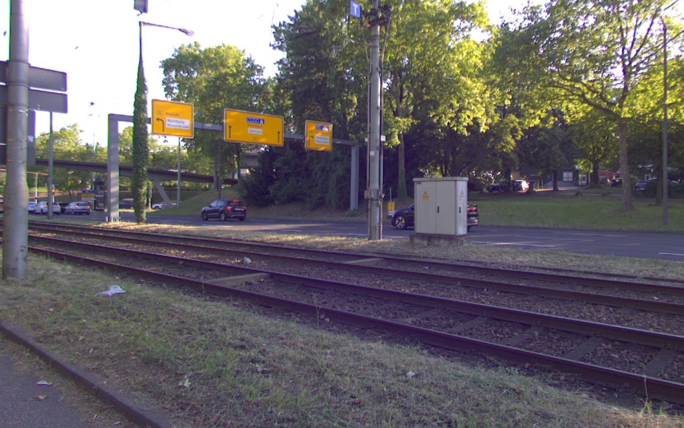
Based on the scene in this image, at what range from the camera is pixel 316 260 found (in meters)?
13.1

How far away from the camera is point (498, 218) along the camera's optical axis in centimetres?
3179

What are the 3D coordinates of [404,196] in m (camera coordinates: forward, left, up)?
(40.17, -5.03, 1.35)

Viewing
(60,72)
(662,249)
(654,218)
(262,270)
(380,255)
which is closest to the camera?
(60,72)

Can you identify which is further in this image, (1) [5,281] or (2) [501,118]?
(2) [501,118]

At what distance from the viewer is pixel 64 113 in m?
9.20

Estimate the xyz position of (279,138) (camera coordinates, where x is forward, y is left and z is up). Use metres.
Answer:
(34.69, 4.26, 4.99)

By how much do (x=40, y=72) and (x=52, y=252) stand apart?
8.23m

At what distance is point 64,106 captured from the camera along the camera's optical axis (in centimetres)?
919

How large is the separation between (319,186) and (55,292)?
1519 inches

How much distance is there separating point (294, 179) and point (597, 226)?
29706 mm

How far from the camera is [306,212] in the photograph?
45.4m

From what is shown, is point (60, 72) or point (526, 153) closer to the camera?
point (60, 72)

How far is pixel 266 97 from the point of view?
55868 millimetres

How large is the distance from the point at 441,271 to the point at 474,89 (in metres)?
25.3

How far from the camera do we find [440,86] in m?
35.3

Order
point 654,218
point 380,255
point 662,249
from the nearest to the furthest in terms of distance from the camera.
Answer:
point 380,255 → point 662,249 → point 654,218

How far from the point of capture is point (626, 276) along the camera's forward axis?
29.4 feet

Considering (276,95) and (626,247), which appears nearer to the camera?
(626,247)

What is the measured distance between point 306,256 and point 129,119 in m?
18.9

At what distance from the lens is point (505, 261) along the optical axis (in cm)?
1093

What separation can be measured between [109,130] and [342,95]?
58.7 ft

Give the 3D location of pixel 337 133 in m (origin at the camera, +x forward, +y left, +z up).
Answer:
(44.38, 0.39, 6.86)
